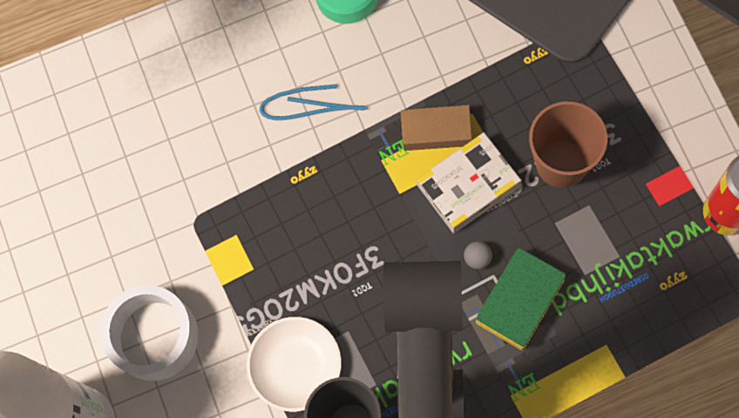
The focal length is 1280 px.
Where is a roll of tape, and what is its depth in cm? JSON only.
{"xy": [123, 313], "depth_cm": 137.4}
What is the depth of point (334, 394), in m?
1.294
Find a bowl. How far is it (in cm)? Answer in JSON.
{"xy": [291, 361], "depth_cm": 136.5}
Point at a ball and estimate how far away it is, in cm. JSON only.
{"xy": [477, 255], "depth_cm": 135.6}
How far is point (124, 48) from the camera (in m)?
1.484
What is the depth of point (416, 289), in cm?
100.3
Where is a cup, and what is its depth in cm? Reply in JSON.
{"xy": [566, 143], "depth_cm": 140.9}
